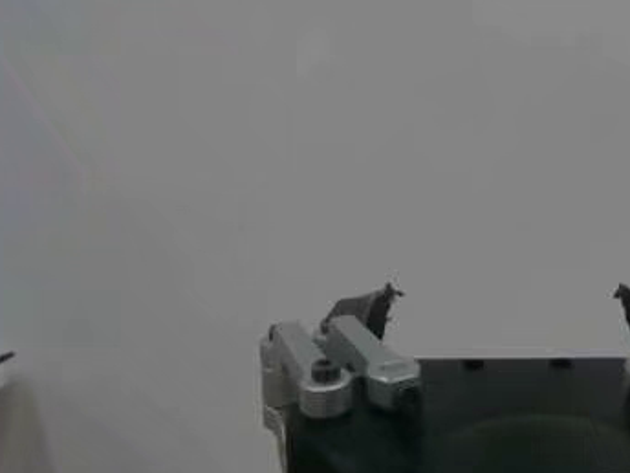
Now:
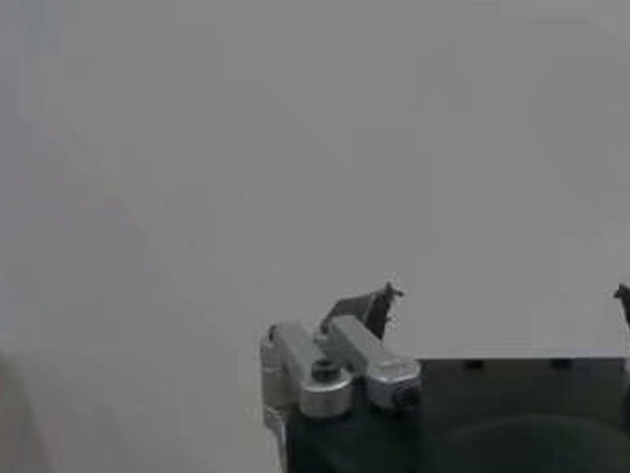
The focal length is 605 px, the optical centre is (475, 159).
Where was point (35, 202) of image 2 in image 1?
[58, 229]
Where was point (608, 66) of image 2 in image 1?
out of view
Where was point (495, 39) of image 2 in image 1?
[517, 80]
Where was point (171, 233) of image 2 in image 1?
[190, 264]
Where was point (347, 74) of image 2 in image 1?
[370, 111]
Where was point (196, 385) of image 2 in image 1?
[209, 417]
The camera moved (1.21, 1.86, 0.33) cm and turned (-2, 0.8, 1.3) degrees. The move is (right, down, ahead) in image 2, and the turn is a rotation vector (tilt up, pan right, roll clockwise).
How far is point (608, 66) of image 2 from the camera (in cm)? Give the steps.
In image 1: out of view, so can't triangulate
Estimated depth ≈ 61.9 cm
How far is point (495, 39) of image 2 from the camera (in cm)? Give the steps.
In image 1: (517, 80)
Lens distortion: small
Without the rotation = (517, 80) rotated by (2, -0.8, -1.3) degrees = (507, 58)
Shift in y = 58 - 39 = 19 px
Pixels from centre = 58 - 159 = -101 px
Depth = (focal length × move down - pixels from centre × move ahead) / shift = (605 × 1.86 - (-101) × 0.33) / 19 = (1125.3 - (-33.33)) / 19 = 1158.63 / 19 = 61.0 cm
